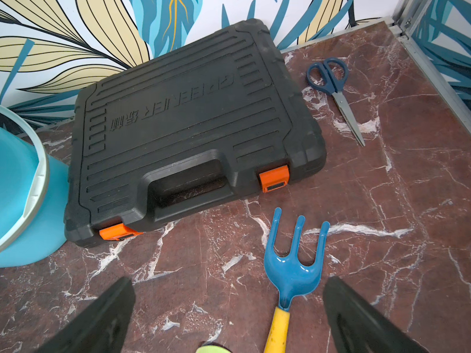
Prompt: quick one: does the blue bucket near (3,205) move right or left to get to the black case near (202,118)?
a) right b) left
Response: a) right

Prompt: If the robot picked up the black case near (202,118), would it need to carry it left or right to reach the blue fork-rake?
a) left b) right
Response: b) right

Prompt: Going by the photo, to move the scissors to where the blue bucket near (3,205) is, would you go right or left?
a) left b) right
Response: a) left

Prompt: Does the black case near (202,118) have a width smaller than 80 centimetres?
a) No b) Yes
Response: b) Yes

